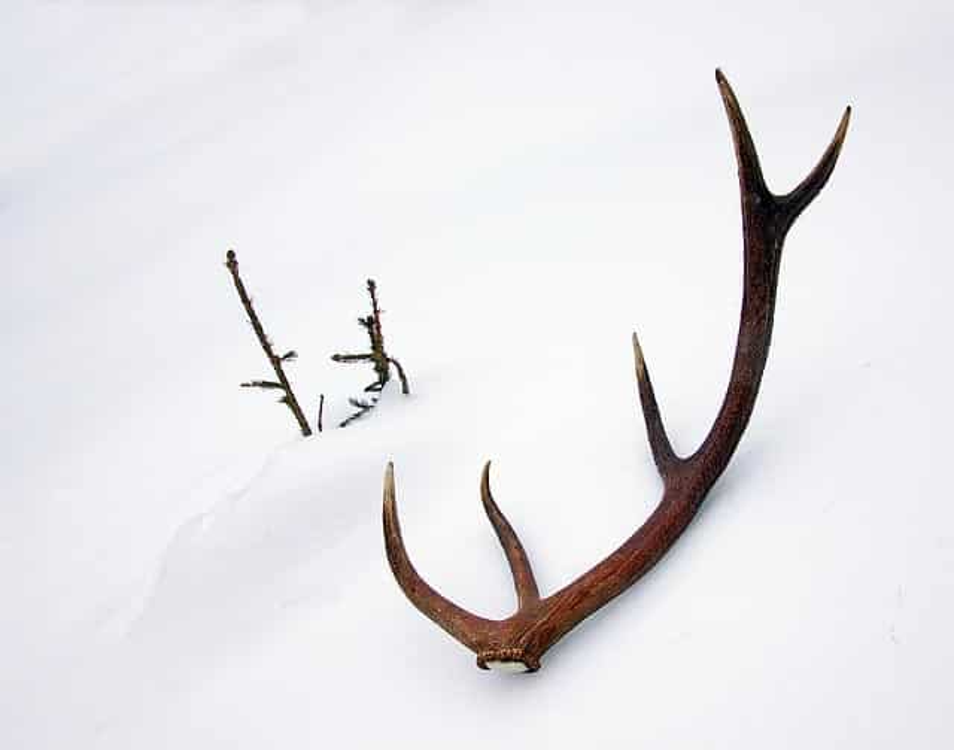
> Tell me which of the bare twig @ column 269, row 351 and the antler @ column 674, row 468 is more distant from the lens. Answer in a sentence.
The bare twig is the farther one.
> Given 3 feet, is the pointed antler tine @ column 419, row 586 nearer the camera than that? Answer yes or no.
no
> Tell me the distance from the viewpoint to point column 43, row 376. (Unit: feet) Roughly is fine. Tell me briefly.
Roughly 7 feet from the viewpoint.
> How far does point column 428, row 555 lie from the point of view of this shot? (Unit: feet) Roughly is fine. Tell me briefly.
Somewhere near 4 feet.
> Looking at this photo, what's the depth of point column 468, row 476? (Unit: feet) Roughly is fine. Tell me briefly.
Estimated at 5 feet.
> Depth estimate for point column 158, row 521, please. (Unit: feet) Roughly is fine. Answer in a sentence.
I'd estimate 5 feet.
